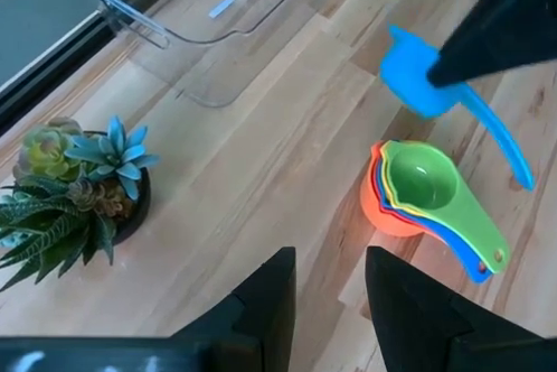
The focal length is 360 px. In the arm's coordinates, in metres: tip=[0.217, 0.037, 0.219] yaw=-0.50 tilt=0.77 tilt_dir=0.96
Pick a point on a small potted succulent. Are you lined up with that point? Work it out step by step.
Small potted succulent: at (72, 210)
Spot straight below the gripper: (287, 327)
Gap right in the image ~ -0.153 m
Gap up in the image ~ 0.066 m
Image right, in the arm's axes = (cos(yaw), sin(yaw)) = (cos(-0.50), sin(-0.50)) = (0.878, -0.479)
Image up, in the arm's axes = (-sin(yaw), cos(yaw)) = (0.479, 0.878)
Move = gap right * image right + gap up * image up = -0.153 * (0.878, -0.479) + 0.066 * (0.479, 0.878) = (-0.103, 0.131) m
New position = tip + move = (0.217, 0.037) + (-0.103, 0.131) = (0.114, 0.168) m
Distance to move = sqrt((-0.103)**2 + 0.131**2) = 0.167 m
Lined up (within 0.02 m)? 0.167 >= 0.02, so no
